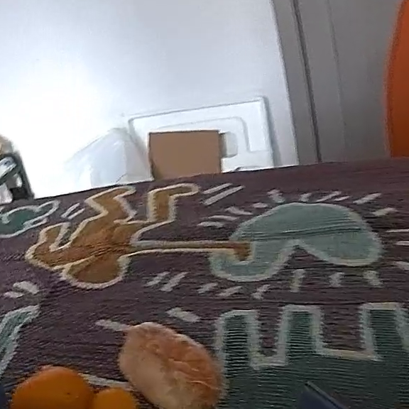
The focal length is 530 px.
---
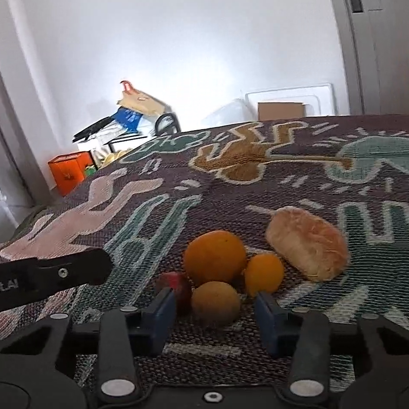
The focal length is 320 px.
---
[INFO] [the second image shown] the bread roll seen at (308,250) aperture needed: 3.6 cm
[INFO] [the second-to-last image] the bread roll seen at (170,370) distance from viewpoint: 25.3 cm
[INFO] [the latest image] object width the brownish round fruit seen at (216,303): 2.8 cm
